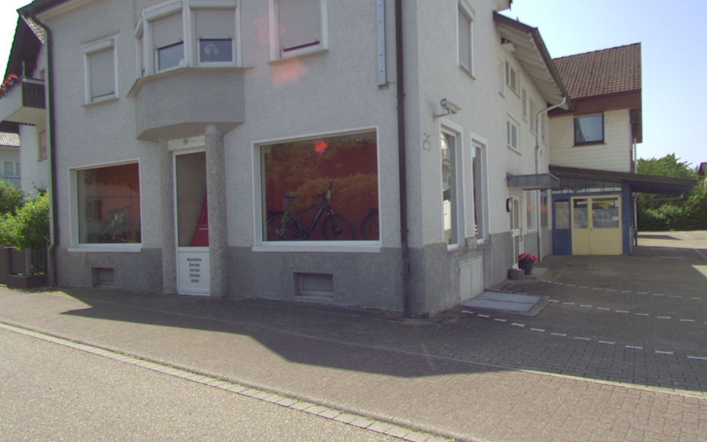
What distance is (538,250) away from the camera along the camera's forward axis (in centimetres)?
1708

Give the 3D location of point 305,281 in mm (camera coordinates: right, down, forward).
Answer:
(-843, 1020, 8577)

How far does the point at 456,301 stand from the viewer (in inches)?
329

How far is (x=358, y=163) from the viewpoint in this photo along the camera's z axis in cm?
986

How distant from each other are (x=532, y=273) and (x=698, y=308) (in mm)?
4301

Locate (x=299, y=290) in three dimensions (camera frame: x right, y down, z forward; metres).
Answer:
(-0.94, 1.19, 8.58)

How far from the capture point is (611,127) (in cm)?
1968

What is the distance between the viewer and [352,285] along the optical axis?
7897mm

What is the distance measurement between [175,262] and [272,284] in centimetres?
235

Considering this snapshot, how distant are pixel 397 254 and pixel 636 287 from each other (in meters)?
7.67

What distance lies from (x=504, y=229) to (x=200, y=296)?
730 centimetres

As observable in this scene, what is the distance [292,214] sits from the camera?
10.1 meters

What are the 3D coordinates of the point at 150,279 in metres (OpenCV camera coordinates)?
(-4.24, 1.19, 10.24)

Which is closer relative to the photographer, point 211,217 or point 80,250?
point 211,217

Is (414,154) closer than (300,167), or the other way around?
(414,154)

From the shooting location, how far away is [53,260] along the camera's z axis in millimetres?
11848

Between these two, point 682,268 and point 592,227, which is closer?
point 682,268

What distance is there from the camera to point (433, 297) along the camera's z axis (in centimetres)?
747

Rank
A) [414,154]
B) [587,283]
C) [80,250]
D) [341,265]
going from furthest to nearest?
[587,283]
[80,250]
[341,265]
[414,154]

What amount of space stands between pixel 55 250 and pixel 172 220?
4236 millimetres

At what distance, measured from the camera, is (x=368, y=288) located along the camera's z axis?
25.5 feet

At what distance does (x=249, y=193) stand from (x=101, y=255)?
174 inches

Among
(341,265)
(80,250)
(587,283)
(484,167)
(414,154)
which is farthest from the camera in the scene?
(587,283)
